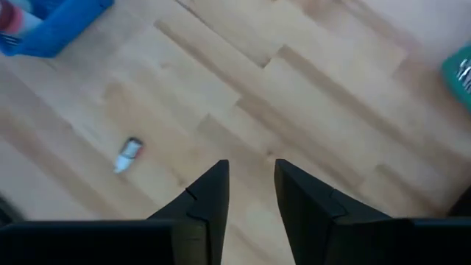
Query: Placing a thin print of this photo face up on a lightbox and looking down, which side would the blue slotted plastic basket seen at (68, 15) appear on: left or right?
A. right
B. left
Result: B
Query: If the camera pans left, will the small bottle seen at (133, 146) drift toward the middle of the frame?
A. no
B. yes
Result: B
